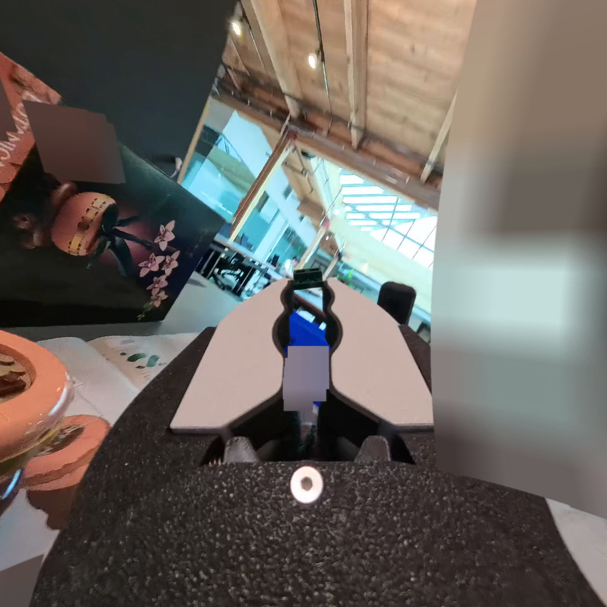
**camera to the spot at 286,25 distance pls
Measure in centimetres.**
321.4 centimetres.

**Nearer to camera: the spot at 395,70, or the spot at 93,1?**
The spot at 93,1.

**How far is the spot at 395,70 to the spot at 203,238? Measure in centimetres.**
378.6 centimetres.

